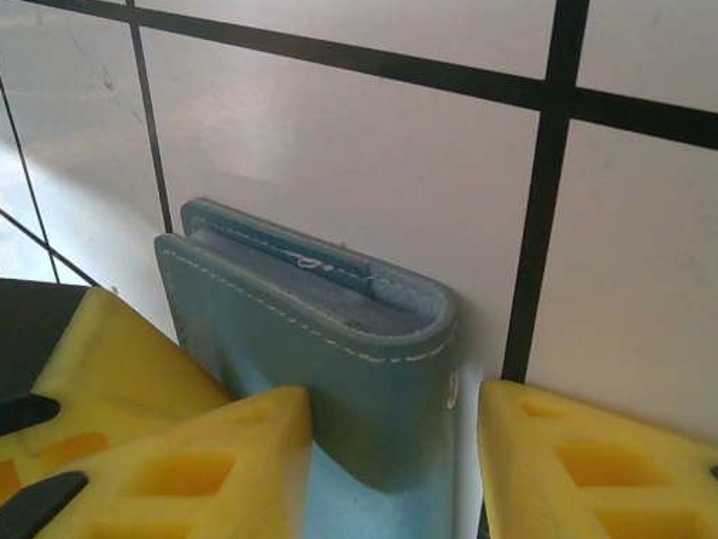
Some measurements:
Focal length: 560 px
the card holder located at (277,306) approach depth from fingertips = 0.8cm.
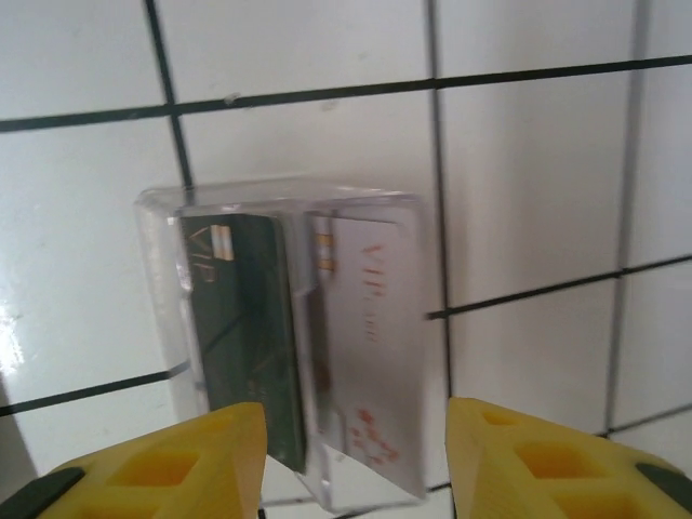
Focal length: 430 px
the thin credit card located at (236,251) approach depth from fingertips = 4.6cm.
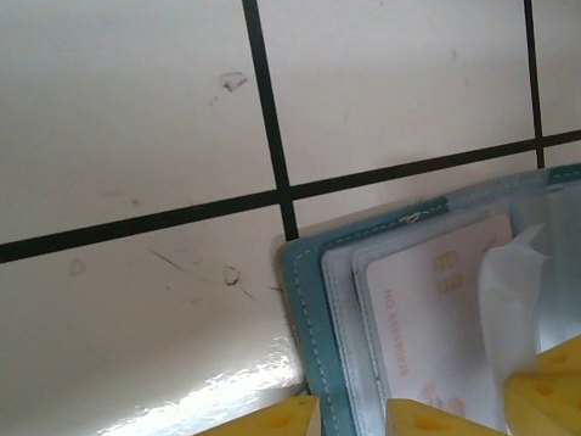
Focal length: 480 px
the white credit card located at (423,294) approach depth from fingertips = 5.5cm.
